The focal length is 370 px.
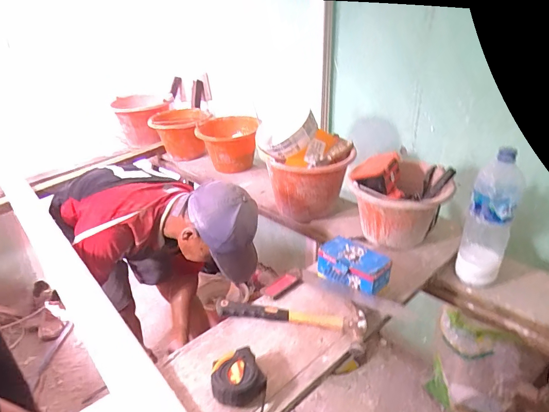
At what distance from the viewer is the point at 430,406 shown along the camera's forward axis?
1.412m

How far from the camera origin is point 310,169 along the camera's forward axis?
3.317ft

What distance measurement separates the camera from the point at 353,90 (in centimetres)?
139.7

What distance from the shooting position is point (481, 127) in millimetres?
1142

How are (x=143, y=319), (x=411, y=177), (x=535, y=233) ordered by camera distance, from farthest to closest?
(x=143, y=319), (x=535, y=233), (x=411, y=177)

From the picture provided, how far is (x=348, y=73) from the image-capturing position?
1.378 meters

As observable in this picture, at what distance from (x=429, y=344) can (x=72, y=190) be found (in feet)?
4.865

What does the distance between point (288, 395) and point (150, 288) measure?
1.411 meters

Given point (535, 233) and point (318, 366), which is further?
point (535, 233)

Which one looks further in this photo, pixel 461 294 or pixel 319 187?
pixel 319 187

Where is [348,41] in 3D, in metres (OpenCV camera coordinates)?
(0.263, -0.579, 1.314)

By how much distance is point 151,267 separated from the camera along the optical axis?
133.3 cm

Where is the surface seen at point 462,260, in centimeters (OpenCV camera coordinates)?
(44.3, 12.9, 87.5)

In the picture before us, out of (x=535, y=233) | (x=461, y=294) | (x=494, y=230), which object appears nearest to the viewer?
(x=494, y=230)

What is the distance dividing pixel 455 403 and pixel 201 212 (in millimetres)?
1199

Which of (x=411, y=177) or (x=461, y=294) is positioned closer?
(x=461, y=294)

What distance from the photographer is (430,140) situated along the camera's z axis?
4.036 feet

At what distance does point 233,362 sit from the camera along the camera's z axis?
0.591 metres

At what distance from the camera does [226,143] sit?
4.258ft

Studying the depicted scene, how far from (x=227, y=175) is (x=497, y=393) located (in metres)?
1.234

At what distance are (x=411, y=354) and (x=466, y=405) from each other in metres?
0.287

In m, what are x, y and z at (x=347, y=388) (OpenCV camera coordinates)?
(0.291, 0.728, 1.489)

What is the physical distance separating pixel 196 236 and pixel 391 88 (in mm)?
890
